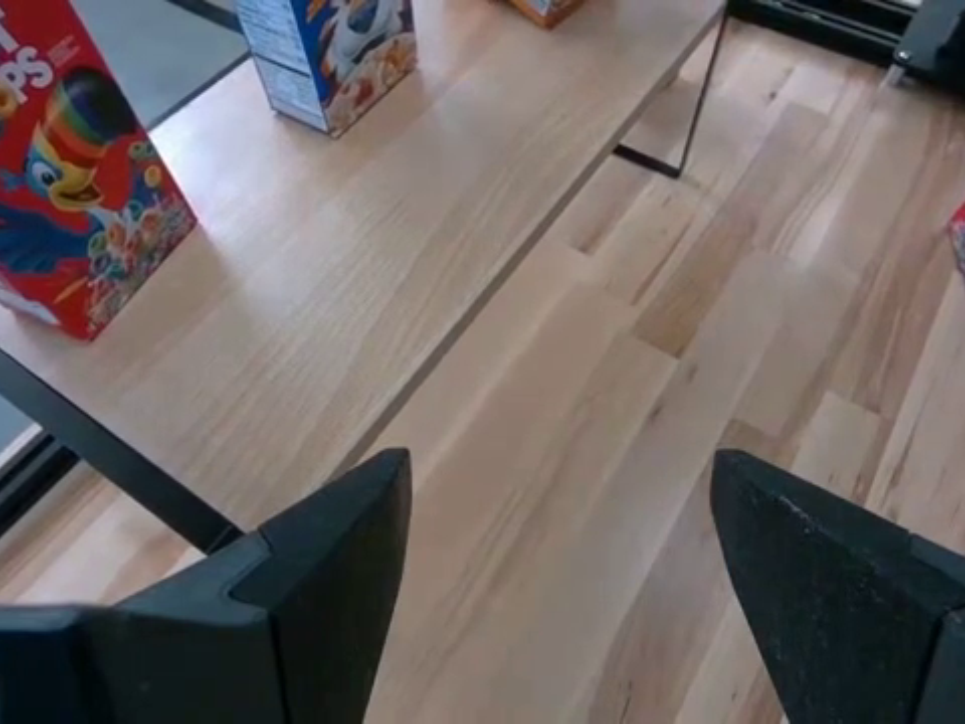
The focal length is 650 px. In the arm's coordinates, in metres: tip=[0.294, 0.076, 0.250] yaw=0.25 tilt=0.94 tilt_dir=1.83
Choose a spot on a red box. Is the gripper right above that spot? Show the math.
Red box: pixel (13, 163)
Where the gripper would land: (539, 692)
Gap right in the image: about -0.170 m
Gap up in the image: about 0.123 m
Image right, in the arm's axes = (cos(yaw), sin(yaw)) = (cos(0.25), sin(0.25)) = (0.969, 0.247)
Image up, in the arm's axes = (-sin(yaw), cos(yaw)) = (-0.247, 0.969)
Move = gap right * image right + gap up * image up = -0.170 * (0.969, 0.247) + 0.123 * (-0.247, 0.969) = (-0.195, 0.077) m
New position = tip + move = (0.294, 0.076) + (-0.195, 0.077) = (0.099, 0.153) m
Length of the move = sqrt((-0.195)^2 + 0.077^2) = 0.210 m
Lined up (within 0.02 m)? 0.210 >= 0.02, so no
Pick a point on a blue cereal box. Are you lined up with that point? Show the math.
Blue cereal box: pixel (334, 47)
Where the gripper would land: (539, 692)
Gap right in the image: about -0.089 m
Gap up in the image: about 0.232 m
Image right, in the arm's axes = (cos(yaw), sin(yaw)) = (cos(0.25), sin(0.25)) = (0.969, 0.247)
Image up, in the arm's axes = (-sin(yaw), cos(yaw)) = (-0.247, 0.969)
Move = gap right * image right + gap up * image up = -0.089 * (0.969, 0.247) + 0.232 * (-0.247, 0.969) = (-0.144, 0.203) m
New position = tip + move = (0.294, 0.076) + (-0.144, 0.203) = (0.150, 0.279) m
Length of the move = sqrt((-0.144)^2 + 0.203^2) = 0.249 m
Lined up (within 0.02 m)? 0.249 >= 0.02, so no
